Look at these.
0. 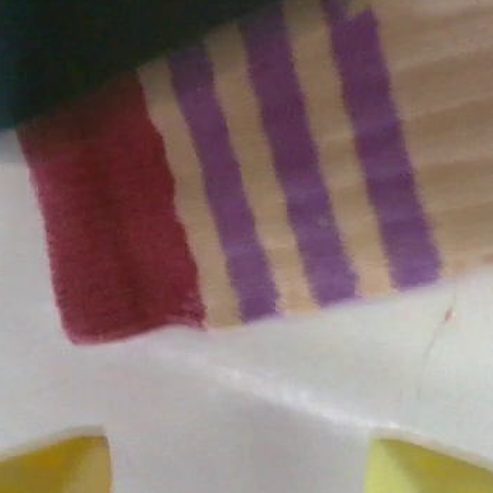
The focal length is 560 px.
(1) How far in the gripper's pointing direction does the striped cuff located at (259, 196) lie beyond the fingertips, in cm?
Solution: 7 centimetres.
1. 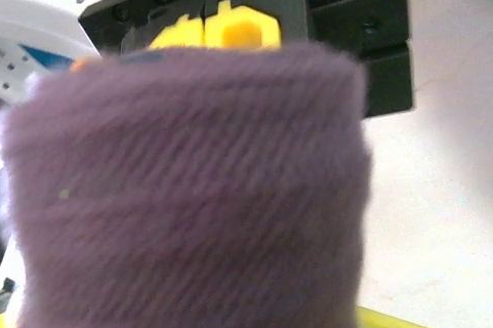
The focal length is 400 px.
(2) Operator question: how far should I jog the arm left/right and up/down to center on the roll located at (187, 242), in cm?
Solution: Left by 0 centimetres, then up by 4 centimetres.
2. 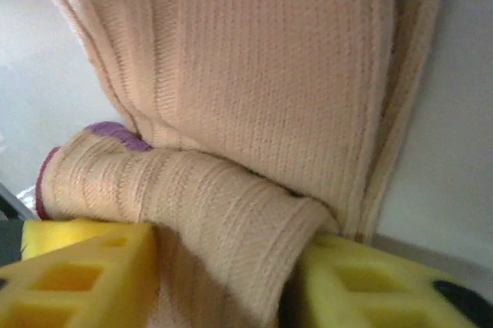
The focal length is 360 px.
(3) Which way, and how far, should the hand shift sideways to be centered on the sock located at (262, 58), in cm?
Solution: Right by 1 centimetre.
